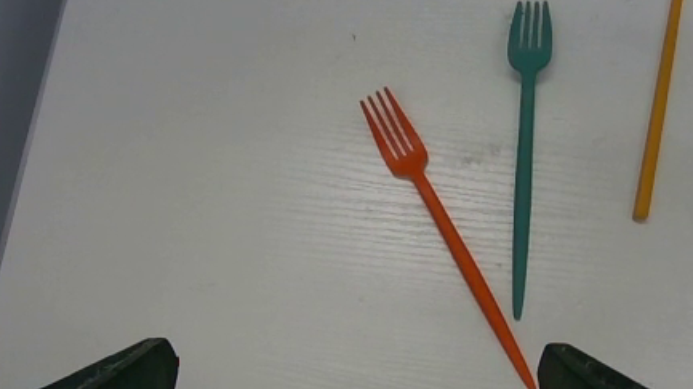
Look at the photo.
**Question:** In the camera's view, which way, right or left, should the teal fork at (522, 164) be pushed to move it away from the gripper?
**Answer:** right

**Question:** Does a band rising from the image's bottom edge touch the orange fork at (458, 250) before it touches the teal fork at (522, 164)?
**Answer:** yes

